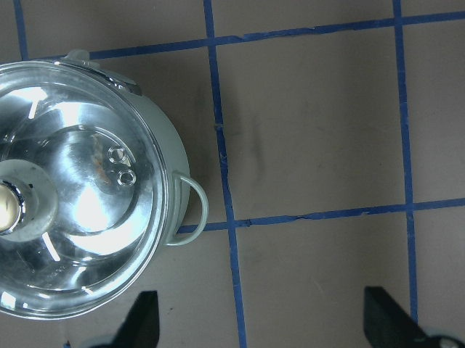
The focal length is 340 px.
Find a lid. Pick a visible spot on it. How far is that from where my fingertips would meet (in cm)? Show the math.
Where the fingertips would meet: pixel (259, 297), depth ≈ 16.0 cm
Lid: pixel (73, 188), depth ≈ 40.3 cm
Forward = object depth - fingertip depth = 40.3 - 16.0 = 24.3 cm
Right of the fingertips ≈ -20.7 cm
Down from the fingertips ≈ -3.9 cm
Distance = sqrt(forward^2 + right^2 + down^2) = sqrt(24.3^2 + (-20.7)^2 + (-3.9)^2) = 32.2 cm
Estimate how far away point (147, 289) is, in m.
0.457
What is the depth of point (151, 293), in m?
0.138
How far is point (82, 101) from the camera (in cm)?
36.6
